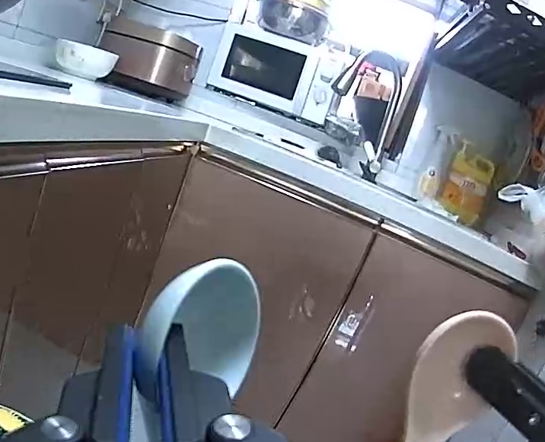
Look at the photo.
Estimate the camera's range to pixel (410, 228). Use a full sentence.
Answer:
The range from the camera to pixel (410, 228) is 1.03 m.
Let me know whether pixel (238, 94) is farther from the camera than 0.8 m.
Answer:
Yes
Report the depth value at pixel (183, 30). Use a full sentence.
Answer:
In this image, the depth of pixel (183, 30) is roughly 1.54 m.
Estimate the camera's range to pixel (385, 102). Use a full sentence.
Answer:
Pixel (385, 102) lies at roughly 1.48 m from the camera.
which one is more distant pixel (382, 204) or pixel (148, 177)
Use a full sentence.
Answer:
Of pixel (382, 204) and pixel (148, 177), the one sitting further away is pixel (382, 204).
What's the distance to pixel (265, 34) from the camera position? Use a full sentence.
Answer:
Pixel (265, 34) has a depth from the camera of 1.51 m.
